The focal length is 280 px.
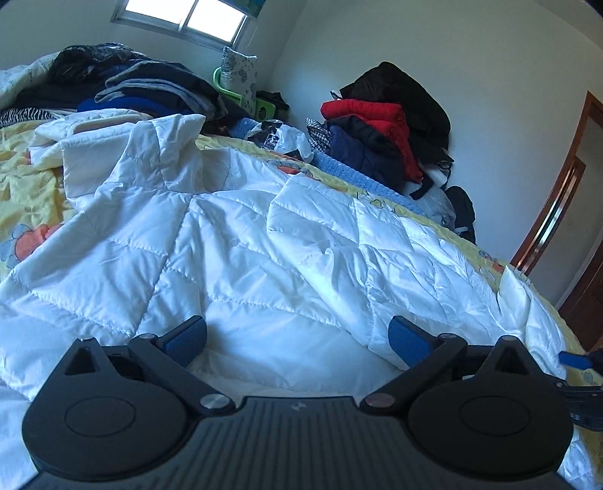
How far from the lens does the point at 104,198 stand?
159mm

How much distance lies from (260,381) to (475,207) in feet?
7.096

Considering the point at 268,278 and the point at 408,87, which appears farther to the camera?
the point at 408,87

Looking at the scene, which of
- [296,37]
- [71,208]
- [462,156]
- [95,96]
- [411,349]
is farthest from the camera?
[296,37]

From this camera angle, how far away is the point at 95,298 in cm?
11.6

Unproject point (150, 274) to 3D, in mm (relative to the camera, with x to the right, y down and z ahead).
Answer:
(-88, 13, 149)

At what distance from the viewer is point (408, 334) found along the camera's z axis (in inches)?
4.64

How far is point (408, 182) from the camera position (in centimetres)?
158.5

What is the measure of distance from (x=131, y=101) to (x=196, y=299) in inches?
19.98

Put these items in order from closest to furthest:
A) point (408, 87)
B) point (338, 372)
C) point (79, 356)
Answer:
point (79, 356), point (338, 372), point (408, 87)

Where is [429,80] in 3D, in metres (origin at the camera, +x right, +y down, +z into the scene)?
(0.976, -1.298, 1.694)

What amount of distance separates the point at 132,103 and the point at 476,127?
82.28 inches

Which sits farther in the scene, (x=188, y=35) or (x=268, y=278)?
(x=188, y=35)

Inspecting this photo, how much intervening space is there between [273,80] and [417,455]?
2934 mm

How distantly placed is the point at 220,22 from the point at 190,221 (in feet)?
7.742

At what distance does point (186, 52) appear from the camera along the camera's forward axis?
5.144 ft

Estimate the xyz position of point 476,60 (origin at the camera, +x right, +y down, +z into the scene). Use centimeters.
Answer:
(132.1, -143.4, 144.1)

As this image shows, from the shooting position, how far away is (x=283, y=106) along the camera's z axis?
2277 mm

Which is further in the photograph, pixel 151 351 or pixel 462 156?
pixel 462 156

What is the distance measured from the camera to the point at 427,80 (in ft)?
5.574

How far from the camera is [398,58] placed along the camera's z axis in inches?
69.36

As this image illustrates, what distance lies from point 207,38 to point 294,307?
2313mm

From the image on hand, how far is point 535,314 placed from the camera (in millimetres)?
271
